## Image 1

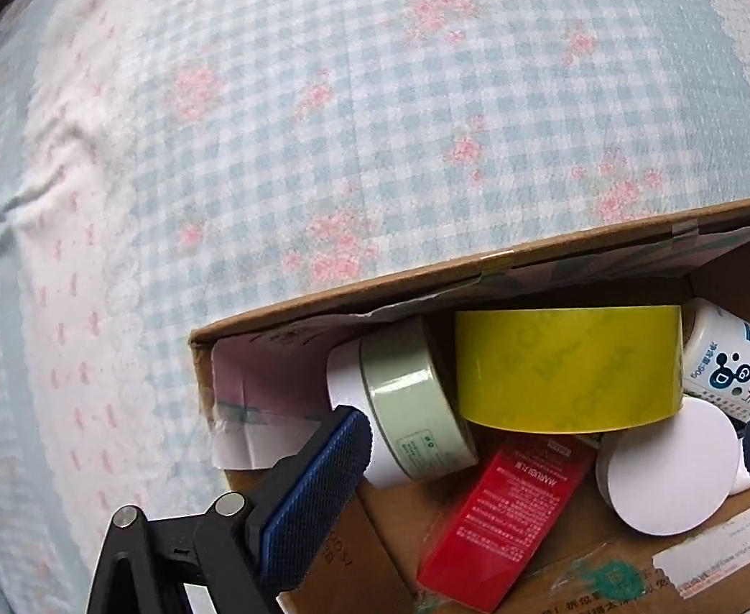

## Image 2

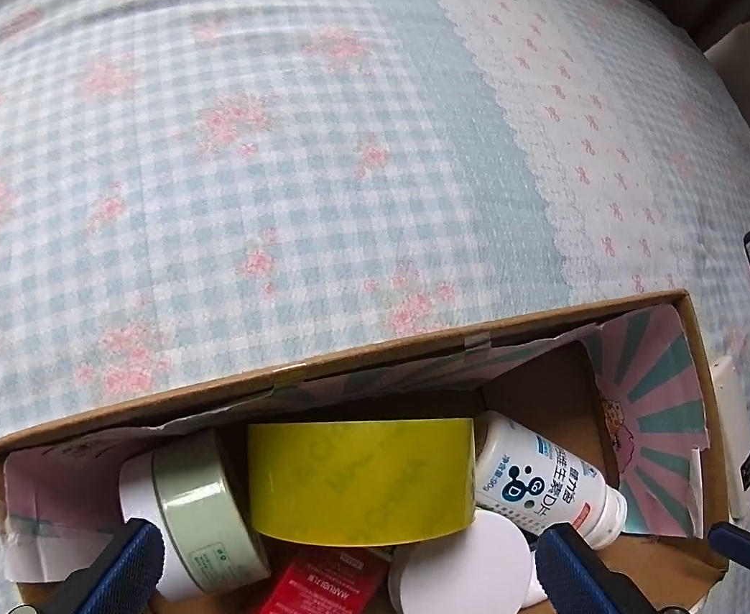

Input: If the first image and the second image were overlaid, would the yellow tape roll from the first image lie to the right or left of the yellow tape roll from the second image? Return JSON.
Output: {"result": "right"}
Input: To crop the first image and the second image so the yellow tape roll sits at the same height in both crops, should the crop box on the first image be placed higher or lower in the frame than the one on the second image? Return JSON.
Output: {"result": "higher"}
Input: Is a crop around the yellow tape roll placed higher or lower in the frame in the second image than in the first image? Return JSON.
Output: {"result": "lower"}
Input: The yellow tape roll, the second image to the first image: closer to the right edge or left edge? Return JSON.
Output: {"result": "right edge"}
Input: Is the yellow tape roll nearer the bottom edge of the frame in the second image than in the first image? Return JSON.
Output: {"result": "yes"}
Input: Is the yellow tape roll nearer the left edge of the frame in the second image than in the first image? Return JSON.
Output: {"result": "yes"}
